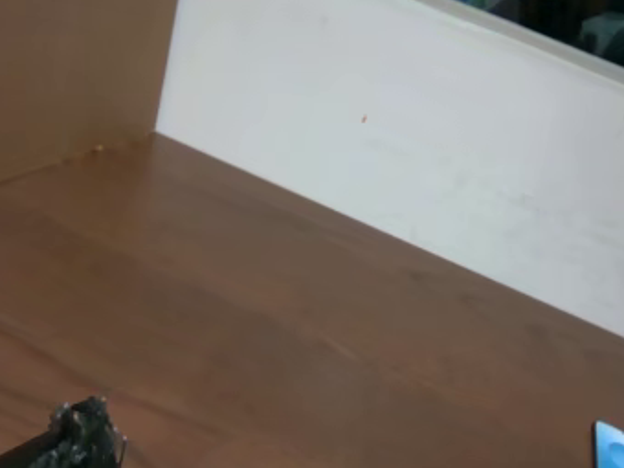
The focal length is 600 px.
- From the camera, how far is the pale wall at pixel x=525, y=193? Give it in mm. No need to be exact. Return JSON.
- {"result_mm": 889}
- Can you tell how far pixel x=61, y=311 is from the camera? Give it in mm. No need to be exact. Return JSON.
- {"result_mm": 629}
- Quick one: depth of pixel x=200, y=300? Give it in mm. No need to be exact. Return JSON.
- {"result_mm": 707}
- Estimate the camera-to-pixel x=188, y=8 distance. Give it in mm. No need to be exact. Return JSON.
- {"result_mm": 982}
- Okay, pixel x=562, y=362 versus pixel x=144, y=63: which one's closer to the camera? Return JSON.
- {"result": "pixel x=562, y=362"}
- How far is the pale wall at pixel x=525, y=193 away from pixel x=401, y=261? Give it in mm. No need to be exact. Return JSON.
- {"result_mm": 219}
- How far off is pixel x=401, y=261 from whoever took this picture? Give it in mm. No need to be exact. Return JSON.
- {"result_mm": 922}
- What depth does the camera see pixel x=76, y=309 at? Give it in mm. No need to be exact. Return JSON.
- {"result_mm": 638}
